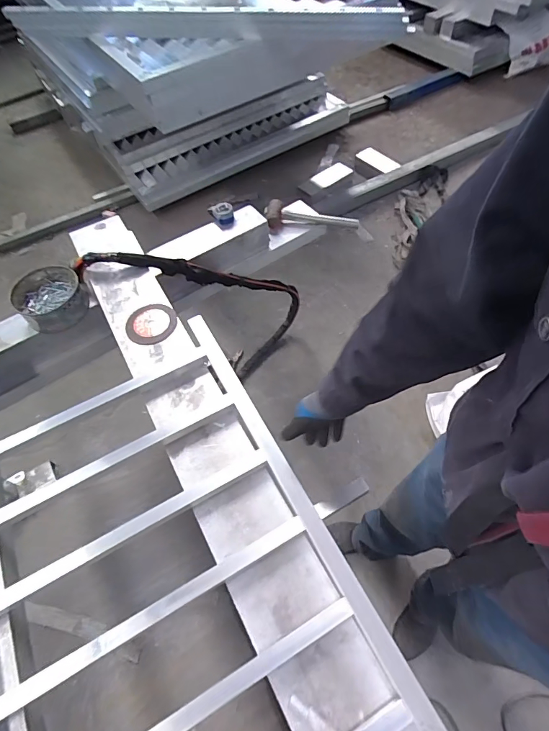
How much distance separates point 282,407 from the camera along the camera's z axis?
154.4 cm

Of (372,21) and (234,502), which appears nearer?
(234,502)

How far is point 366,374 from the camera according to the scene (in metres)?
0.539

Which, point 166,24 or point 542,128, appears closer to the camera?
point 542,128

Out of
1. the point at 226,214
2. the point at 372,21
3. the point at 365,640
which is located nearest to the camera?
the point at 365,640

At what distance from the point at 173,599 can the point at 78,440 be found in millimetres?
1064

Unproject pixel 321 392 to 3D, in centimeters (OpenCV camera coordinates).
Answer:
(6.8, 3.9, 58.4)

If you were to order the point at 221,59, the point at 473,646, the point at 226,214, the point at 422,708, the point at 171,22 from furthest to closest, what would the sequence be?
the point at 171,22, the point at 221,59, the point at 226,214, the point at 473,646, the point at 422,708

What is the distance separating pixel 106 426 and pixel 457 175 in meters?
2.298

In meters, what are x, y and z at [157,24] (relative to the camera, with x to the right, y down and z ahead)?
(-0.621, -1.814, 2.135)

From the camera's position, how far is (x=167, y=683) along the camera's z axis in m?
1.116

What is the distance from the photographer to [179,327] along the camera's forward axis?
3.077 feet

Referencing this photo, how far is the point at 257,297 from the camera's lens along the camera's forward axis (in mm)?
1794

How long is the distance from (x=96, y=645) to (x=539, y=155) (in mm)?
743

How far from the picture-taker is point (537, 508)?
0.854 feet

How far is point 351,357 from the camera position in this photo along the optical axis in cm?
55.5

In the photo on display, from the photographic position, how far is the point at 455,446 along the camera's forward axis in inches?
20.03

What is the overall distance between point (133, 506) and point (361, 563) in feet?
2.540

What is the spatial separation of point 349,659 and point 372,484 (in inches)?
31.87

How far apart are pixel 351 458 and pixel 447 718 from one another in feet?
2.309

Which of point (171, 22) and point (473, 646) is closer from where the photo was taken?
point (473, 646)

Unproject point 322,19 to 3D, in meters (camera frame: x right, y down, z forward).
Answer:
(0.191, -1.383, 1.604)

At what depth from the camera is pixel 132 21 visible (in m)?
2.194
